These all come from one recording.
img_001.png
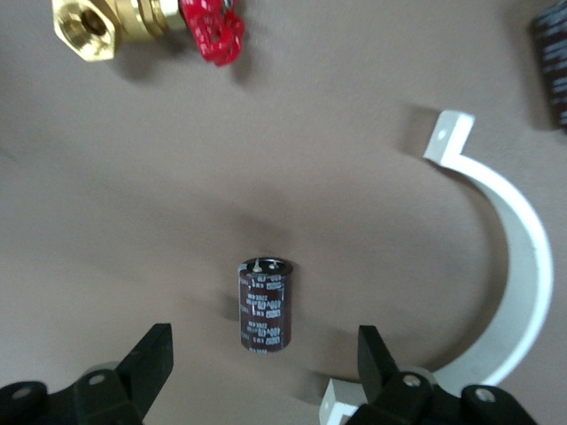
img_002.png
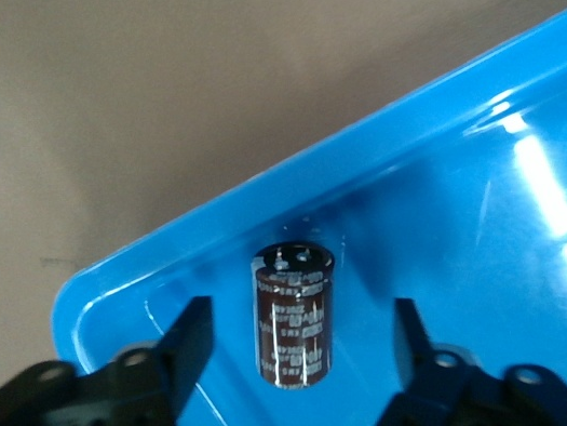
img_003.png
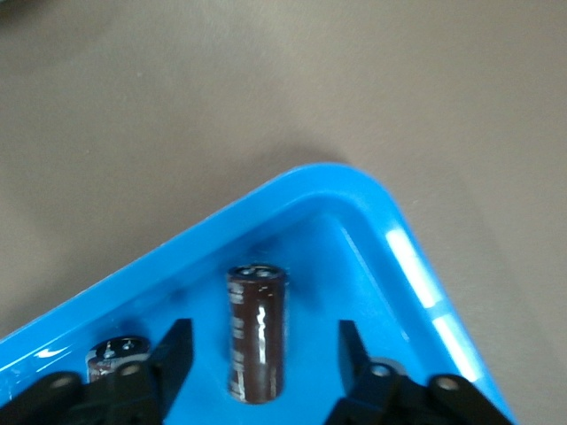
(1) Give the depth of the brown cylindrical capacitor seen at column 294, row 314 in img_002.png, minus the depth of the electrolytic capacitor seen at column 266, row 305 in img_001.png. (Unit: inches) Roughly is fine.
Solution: -2
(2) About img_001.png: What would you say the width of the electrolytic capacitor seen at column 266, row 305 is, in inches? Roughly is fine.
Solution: 1
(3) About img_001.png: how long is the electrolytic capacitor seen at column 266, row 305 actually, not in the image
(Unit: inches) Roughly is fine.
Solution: 2
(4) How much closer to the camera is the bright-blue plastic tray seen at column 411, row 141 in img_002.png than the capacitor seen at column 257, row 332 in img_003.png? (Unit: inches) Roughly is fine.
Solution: 2
